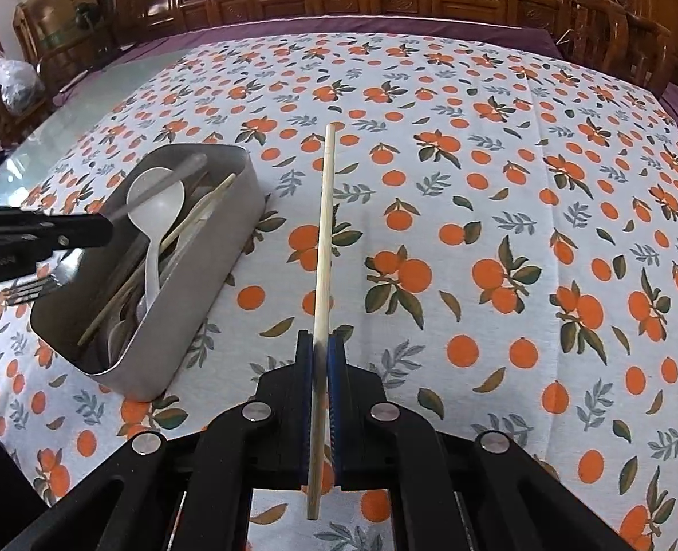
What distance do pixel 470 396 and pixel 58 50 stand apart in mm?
2076

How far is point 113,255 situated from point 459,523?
32.4 cm

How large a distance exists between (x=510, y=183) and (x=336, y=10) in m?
1.178

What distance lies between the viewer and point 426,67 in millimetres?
439

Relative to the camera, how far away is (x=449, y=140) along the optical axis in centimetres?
33.0

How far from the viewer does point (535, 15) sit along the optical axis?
79.5cm

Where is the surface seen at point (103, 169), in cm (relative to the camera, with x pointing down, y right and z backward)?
(-14.1, -32.0, -38.8)

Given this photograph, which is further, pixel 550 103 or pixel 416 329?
pixel 550 103

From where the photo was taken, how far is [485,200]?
0.915 ft

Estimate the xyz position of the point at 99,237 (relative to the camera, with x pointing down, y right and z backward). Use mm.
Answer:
(-22, -150, -184)

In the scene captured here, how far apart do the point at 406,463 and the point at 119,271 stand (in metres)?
0.300

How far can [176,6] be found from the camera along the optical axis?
1.183 meters

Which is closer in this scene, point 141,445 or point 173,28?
point 141,445

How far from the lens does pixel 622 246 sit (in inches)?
9.27

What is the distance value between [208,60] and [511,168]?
0.610 m

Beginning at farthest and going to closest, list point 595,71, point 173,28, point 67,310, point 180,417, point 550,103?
point 173,28 → point 595,71 → point 550,103 → point 67,310 → point 180,417

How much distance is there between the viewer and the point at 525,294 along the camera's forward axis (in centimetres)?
22.6

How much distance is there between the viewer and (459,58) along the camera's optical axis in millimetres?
458

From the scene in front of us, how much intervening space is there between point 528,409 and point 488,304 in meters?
0.077

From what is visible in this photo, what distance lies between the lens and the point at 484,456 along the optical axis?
2.54 inches

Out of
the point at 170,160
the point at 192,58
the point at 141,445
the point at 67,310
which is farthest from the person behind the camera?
the point at 192,58

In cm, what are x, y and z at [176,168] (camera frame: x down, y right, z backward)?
(-10.3, -15.7, -30.4)
